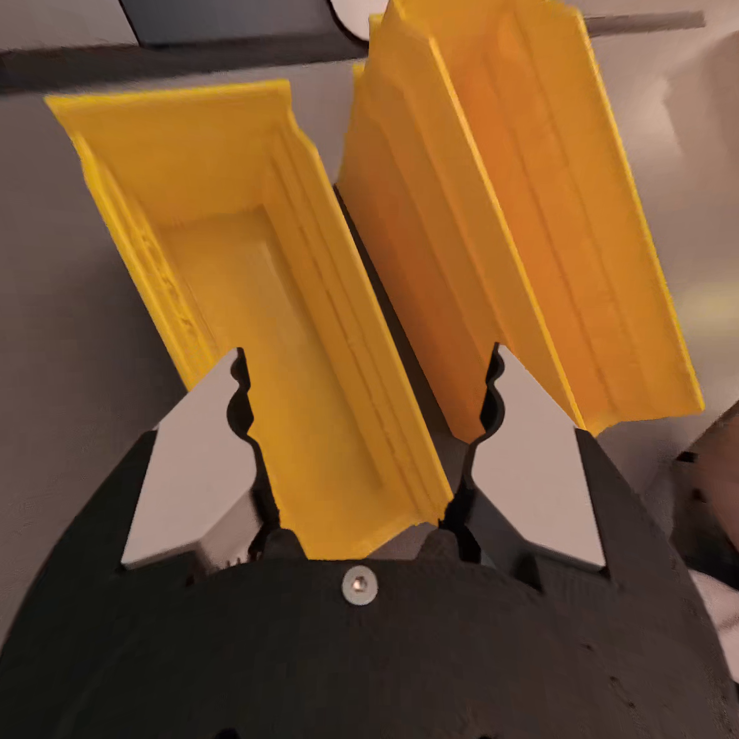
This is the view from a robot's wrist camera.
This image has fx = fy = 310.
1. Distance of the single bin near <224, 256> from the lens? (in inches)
That's 9.5 in.
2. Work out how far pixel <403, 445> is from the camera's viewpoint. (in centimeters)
Around 21.4 cm.
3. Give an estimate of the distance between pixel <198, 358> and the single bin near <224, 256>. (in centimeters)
About 11.0 cm apart.
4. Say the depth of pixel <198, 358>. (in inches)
Maybe 6.7 in.
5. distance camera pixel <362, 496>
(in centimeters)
27.8 cm.
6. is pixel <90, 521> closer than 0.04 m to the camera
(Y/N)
N
